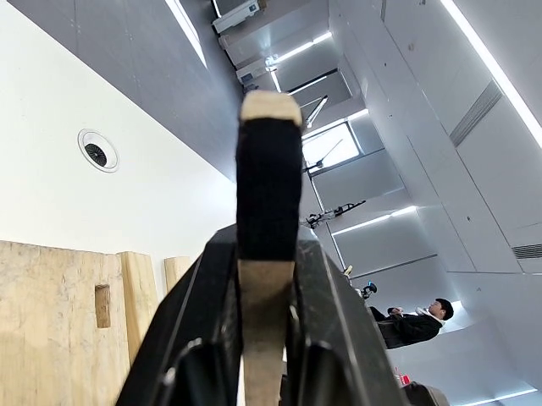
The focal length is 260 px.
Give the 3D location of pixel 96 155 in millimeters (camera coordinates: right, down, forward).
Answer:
(-216, -76, 319)

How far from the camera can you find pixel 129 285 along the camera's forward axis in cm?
27.7

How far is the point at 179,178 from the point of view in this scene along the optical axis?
0.50 m

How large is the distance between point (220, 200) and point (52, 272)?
0.47m

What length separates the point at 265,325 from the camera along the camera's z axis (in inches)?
2.78

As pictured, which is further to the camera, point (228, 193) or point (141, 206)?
point (228, 193)

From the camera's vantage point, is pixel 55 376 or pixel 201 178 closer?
pixel 55 376

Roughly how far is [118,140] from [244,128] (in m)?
0.39

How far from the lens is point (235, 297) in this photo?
0.06 meters

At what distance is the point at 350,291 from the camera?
0.212ft

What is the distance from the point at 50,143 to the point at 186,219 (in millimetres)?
232

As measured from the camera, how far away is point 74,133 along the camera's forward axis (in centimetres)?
30.1

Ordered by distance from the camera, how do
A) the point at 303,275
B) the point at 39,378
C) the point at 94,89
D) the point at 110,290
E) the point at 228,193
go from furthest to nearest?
the point at 228,193
the point at 94,89
the point at 110,290
the point at 39,378
the point at 303,275

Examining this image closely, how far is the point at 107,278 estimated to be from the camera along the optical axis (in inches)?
9.61

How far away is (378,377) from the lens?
1.87 inches

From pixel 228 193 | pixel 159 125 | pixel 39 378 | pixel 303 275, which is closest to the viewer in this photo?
pixel 303 275

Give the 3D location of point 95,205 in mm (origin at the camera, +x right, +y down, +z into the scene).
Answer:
(-200, -12, 295)

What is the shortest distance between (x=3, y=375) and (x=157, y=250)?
0.714 feet

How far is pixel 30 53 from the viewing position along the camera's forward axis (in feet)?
0.90

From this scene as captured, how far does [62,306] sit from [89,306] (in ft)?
0.07

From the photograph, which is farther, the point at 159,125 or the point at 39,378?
the point at 159,125

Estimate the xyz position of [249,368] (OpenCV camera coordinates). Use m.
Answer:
(-0.006, 0.047, 0.079)

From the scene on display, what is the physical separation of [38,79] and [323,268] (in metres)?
0.38
